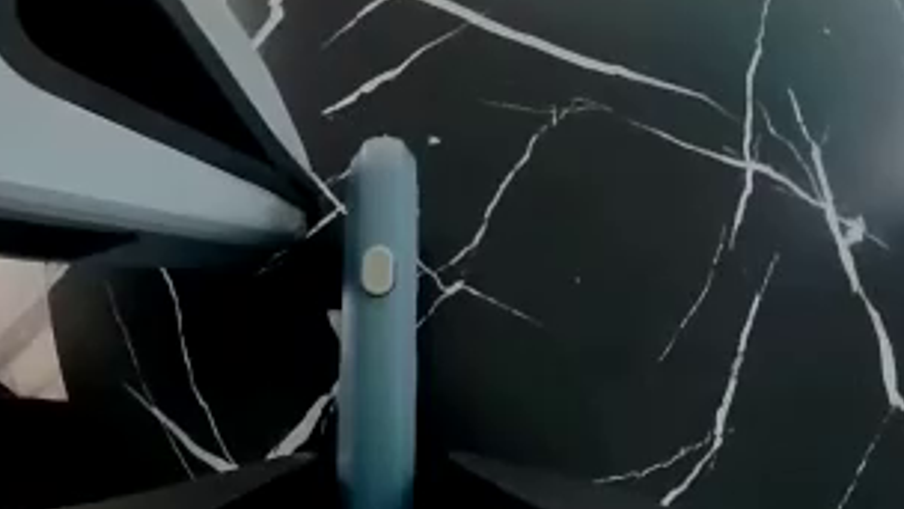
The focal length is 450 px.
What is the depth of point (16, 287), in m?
1.02
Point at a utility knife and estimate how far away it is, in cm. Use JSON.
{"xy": [379, 373], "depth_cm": 9.7}
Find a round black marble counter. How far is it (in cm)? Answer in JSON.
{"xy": [780, 138], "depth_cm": 13.4}
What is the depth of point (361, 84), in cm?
16.5
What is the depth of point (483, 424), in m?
0.12
